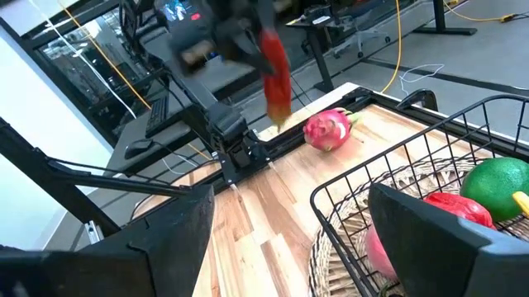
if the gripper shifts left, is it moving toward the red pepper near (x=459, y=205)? No.
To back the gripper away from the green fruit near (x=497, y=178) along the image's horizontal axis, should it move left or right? Left.
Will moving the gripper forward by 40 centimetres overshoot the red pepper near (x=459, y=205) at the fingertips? Yes.
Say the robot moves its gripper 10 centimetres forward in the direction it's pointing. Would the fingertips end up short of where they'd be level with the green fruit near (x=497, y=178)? Yes.
